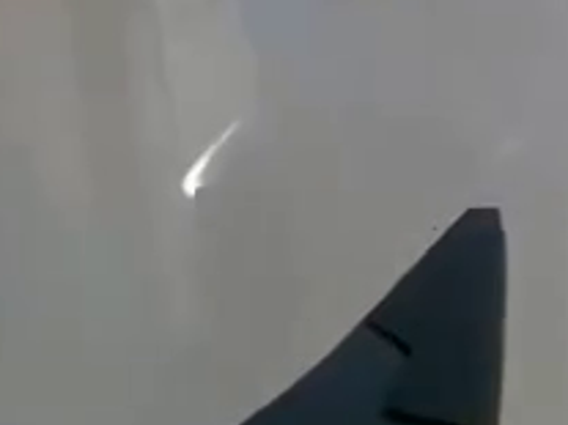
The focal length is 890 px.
Which one's nearer, the spot at (412, 102) or the spot at (552, 396)? -> The spot at (552, 396) is nearer the lens.
The spot at (215, 237) — depth? No need to be exact. -> The spot at (215, 237) sits about 29 cm away.
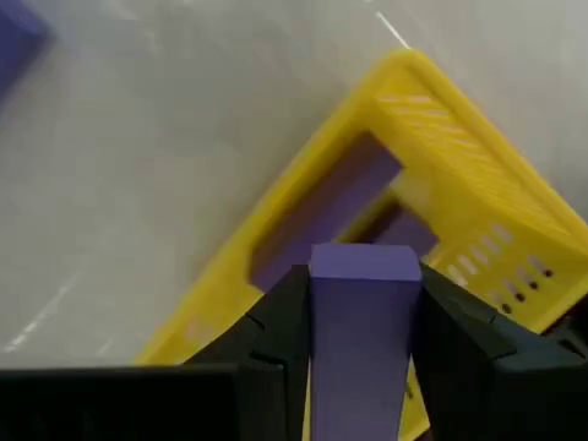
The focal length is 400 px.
Which one's nearer, the spot at (86, 159) or the spot at (561, 272)? -> The spot at (561, 272) is nearer the lens.
The spot at (578, 293) — depth? No need to be exact. -> The spot at (578, 293) sits about 13 cm away.
